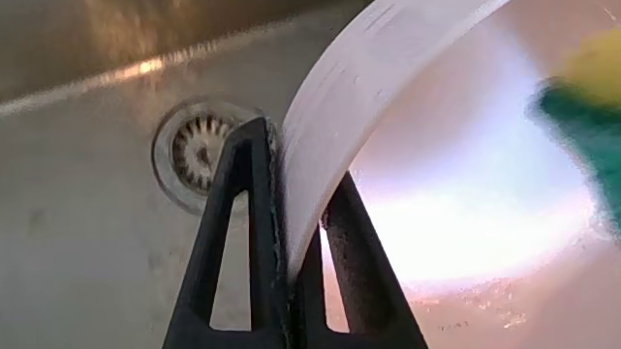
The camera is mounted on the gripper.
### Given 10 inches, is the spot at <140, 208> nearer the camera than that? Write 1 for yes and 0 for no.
0

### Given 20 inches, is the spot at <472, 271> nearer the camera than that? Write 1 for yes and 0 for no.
1

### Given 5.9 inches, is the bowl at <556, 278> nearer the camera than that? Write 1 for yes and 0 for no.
0

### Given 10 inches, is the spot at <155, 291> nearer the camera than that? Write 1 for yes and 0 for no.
0

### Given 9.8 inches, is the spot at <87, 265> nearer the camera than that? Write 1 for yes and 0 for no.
0

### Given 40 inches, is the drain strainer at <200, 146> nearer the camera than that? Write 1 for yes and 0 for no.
1

